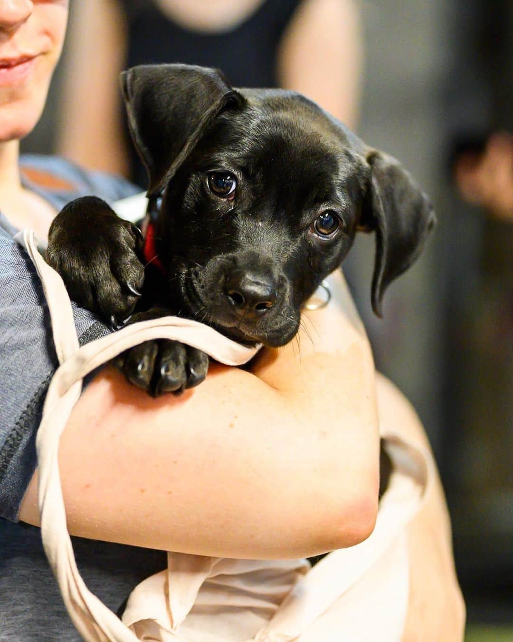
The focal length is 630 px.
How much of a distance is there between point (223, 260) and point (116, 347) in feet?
1.37

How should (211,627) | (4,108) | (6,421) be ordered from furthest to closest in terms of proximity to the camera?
(4,108) → (211,627) → (6,421)

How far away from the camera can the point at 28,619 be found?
0.94 metres

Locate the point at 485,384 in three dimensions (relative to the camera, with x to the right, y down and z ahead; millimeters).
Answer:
(1240, 346, 3434)

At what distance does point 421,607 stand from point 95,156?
7.79 feet

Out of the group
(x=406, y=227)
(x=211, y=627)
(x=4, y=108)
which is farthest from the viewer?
(x=406, y=227)

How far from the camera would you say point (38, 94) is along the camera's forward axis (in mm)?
1324

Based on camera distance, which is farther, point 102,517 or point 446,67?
point 446,67

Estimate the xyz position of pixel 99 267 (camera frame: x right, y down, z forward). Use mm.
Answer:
(-250, -85, 1014)

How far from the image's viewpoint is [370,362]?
1.16 m

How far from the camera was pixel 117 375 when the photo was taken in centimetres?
89

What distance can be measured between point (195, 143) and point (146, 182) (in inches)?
62.7

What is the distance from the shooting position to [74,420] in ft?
2.72

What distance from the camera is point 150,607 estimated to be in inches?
36.7

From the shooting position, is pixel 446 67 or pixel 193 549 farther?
pixel 446 67

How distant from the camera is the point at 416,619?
118 cm

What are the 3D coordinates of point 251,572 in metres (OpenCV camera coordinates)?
(-0.01, 0.42, 1.06)

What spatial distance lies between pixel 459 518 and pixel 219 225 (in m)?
2.71

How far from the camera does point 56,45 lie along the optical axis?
4.34 ft

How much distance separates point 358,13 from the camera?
3.13 m

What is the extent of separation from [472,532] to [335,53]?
8.16ft

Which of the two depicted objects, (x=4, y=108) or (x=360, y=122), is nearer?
(x=4, y=108)

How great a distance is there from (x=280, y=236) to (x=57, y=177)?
0.80 m
